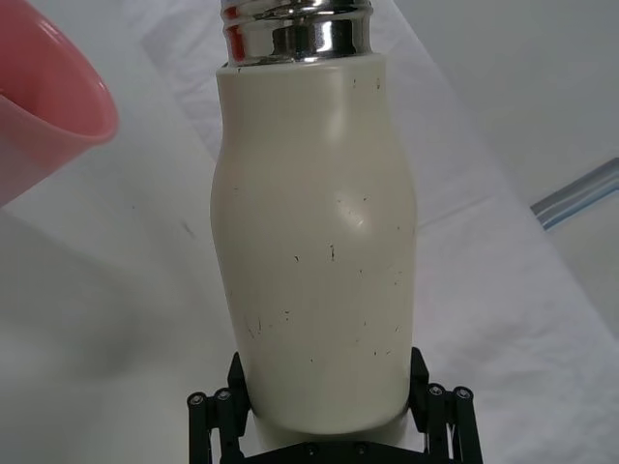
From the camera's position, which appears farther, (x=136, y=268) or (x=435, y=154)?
(x=435, y=154)

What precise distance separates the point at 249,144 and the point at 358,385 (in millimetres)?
88

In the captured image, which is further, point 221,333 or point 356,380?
point 221,333

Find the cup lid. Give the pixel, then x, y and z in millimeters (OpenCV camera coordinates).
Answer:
(43, 107), at (-108, -52, 151)

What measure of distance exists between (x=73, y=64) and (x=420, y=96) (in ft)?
1.438

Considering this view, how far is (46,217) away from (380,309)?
18.6 cm

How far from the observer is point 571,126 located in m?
0.643

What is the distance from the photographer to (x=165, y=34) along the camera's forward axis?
0.553m

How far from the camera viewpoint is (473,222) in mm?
501

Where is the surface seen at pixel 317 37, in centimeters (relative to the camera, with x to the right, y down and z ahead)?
(0.1, -4.9, 9.3)

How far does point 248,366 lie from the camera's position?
0.468 ft

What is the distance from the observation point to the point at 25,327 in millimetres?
159

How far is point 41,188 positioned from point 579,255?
0.790m

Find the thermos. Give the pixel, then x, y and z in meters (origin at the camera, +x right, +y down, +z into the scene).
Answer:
(313,232), at (0.000, -0.002, 0.104)

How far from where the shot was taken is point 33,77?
14.8 cm

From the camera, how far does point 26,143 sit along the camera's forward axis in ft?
0.369

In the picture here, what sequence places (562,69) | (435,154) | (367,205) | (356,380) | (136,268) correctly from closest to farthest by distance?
1. (367,205)
2. (356,380)
3. (136,268)
4. (435,154)
5. (562,69)

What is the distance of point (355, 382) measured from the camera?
0.131 meters

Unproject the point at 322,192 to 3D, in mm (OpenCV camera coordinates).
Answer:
(3, -12, 101)
